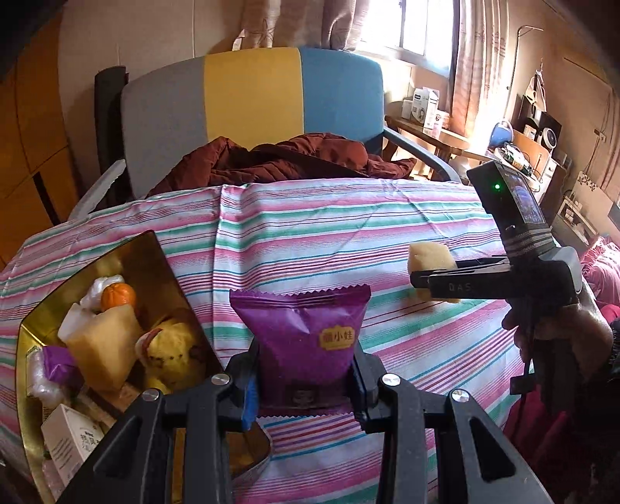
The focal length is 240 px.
distance camera to the spot at (432, 286) ... 0.183 metres
the spot at (171, 129) camera depth ... 0.700 metres
range to the spot at (478, 345) ... 0.214 metres
depth at the spot at (133, 341) ... 0.176 metres
distant one of the spot at (312, 259), the spot at (398, 131) ... the spot at (398, 131)
d(the spot at (312, 259), the spot at (467, 389)) ... 0.238 metres
